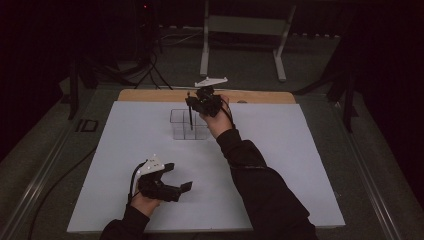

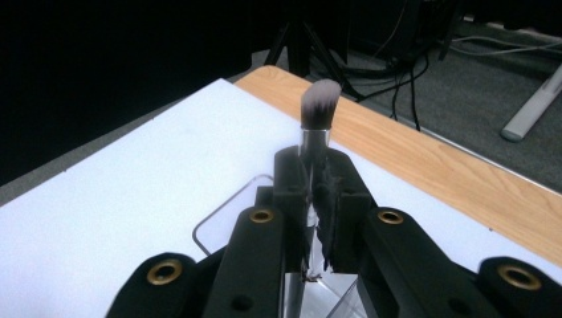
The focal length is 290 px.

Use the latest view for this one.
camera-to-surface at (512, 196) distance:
11.6 inches
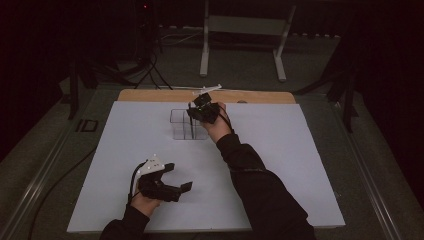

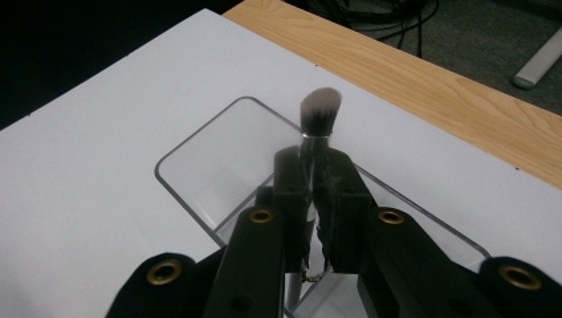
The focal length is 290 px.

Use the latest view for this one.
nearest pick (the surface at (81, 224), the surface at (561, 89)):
The surface at (81, 224)
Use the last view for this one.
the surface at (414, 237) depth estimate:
2.5 inches
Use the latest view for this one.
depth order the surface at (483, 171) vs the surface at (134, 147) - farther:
The surface at (134, 147)
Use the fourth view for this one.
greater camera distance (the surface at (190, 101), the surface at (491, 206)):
The surface at (190, 101)
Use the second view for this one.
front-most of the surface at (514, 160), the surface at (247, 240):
The surface at (247, 240)
